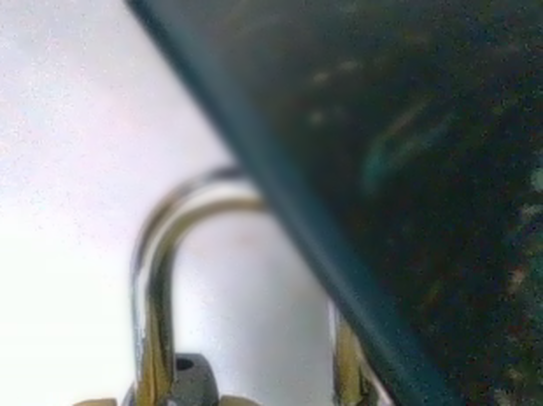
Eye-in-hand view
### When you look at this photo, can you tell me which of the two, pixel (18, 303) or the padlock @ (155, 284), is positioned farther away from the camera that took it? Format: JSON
{"result": "pixel (18, 303)"}

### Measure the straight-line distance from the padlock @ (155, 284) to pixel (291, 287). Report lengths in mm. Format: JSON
{"result_mm": 52}

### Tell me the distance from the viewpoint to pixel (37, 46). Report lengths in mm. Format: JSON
{"result_mm": 134}

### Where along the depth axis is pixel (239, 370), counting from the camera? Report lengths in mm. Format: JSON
{"result_mm": 130}

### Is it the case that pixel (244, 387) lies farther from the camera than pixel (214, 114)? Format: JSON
{"result": true}

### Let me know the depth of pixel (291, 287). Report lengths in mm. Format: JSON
{"result_mm": 129}

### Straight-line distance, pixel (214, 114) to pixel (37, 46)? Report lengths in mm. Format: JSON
{"result_mm": 97}

